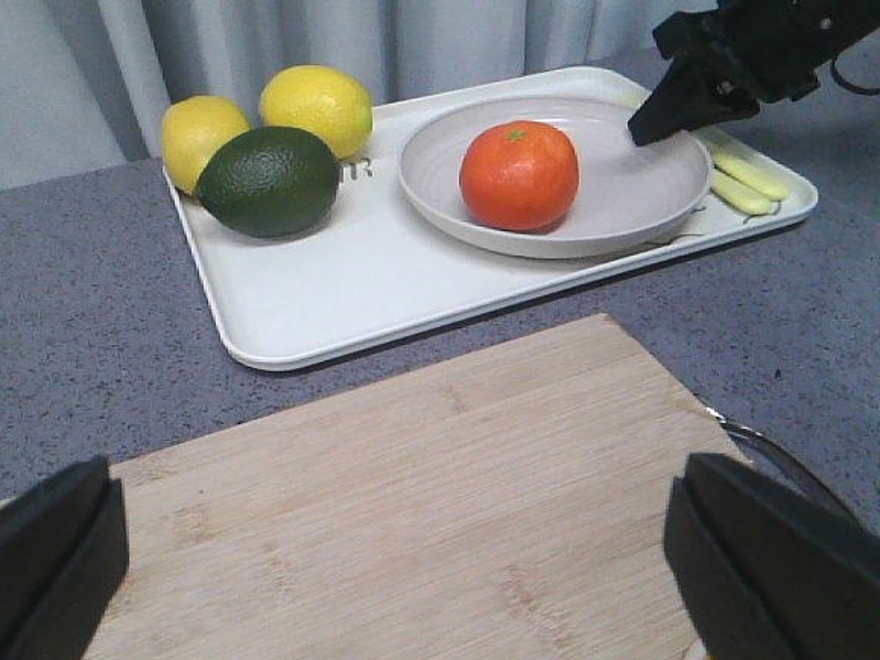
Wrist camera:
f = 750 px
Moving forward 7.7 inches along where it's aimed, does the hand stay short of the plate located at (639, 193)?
yes
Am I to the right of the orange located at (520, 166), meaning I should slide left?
no
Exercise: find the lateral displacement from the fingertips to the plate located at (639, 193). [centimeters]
I'd say 16.6 centimeters right.
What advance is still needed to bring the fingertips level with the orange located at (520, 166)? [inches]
Close to 13.4 inches.
